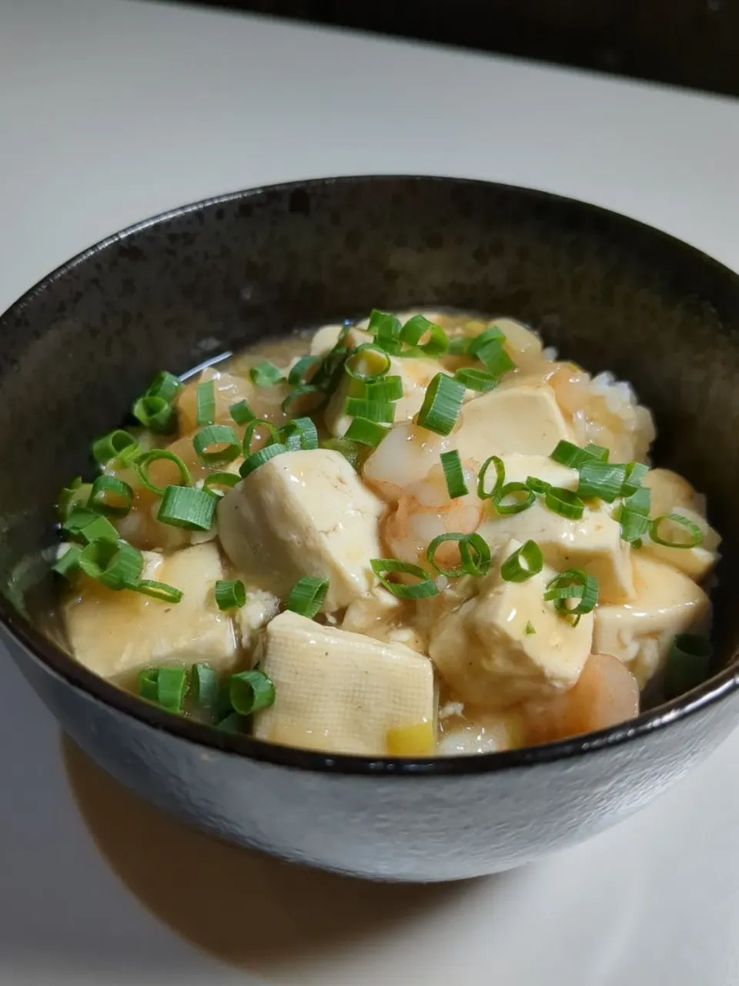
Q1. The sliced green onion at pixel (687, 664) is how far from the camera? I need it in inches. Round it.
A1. 10 inches

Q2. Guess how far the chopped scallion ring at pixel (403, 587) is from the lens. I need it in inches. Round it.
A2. 9 inches

